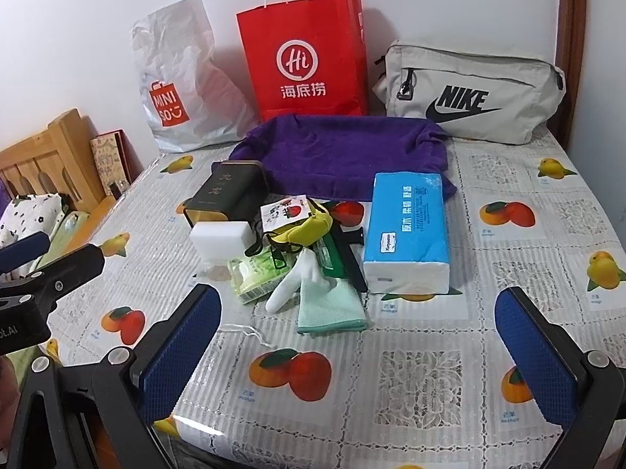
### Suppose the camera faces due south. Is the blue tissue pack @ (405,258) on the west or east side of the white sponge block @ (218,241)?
West

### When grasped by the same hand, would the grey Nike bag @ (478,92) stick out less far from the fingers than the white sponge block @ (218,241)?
No

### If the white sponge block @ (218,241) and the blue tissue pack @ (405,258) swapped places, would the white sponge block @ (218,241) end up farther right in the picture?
Yes

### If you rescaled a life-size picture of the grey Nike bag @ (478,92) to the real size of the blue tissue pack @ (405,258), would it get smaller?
Yes

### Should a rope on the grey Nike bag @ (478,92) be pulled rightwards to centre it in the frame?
No

